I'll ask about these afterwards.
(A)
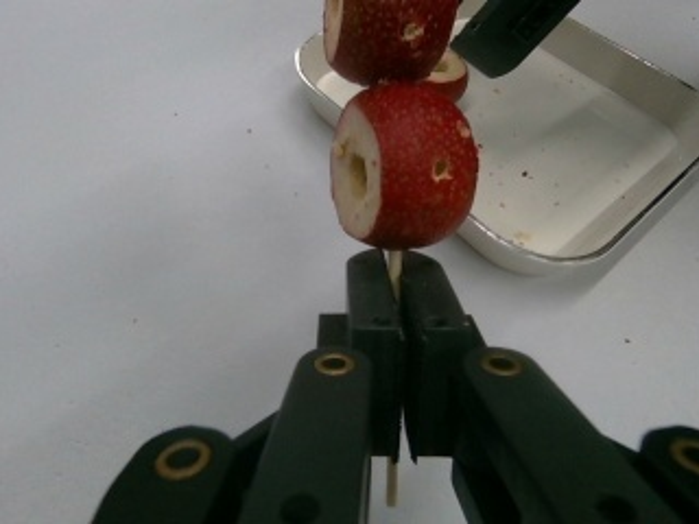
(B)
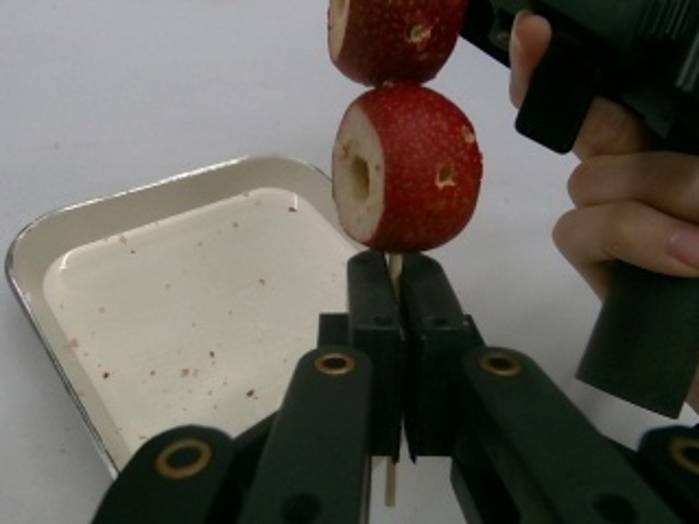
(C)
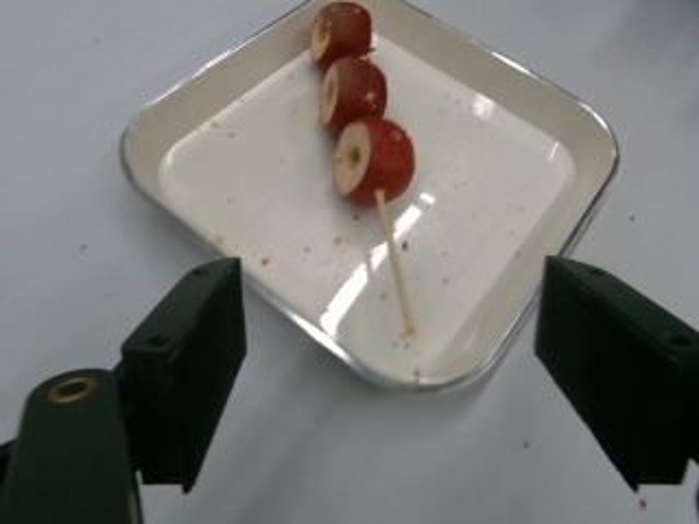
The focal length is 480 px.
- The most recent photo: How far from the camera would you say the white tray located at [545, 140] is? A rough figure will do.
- 21 cm
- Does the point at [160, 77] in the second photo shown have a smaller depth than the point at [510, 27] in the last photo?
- No
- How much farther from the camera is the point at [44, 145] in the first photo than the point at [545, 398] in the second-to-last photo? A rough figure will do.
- 12 cm
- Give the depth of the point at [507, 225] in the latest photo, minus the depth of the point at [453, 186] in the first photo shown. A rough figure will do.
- 10 cm
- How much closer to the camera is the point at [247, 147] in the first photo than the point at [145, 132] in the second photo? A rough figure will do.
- 8 cm
